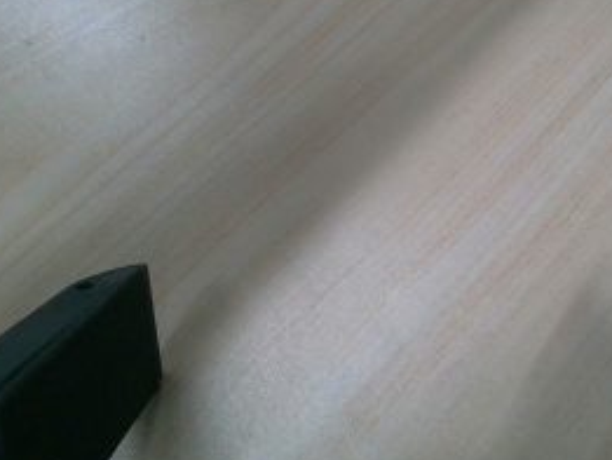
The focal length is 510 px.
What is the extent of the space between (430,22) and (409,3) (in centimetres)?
1.2

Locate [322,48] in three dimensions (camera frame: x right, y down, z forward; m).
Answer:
(0.006, -0.062, 0.175)

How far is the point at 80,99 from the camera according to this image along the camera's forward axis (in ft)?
0.56

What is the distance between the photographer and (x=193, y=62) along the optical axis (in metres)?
0.18

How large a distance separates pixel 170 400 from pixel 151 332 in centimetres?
2.4

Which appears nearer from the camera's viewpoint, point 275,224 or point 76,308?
point 76,308

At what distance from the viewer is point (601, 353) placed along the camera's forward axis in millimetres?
123

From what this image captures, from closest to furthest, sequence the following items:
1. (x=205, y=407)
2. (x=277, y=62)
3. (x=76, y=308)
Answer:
(x=76, y=308)
(x=205, y=407)
(x=277, y=62)

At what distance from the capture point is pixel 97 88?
0.17 metres

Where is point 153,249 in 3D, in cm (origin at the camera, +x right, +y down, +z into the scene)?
(-4.2, 0.6, 14.6)

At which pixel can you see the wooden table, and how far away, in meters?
(345, 144), 0.156 meters

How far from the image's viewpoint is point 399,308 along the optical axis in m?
0.13

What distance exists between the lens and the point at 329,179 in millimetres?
151

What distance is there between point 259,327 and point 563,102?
4.67 inches

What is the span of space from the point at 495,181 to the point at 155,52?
12.0cm

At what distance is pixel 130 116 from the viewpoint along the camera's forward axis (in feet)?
0.55

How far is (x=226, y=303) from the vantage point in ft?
0.45

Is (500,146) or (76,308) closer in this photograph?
(76,308)
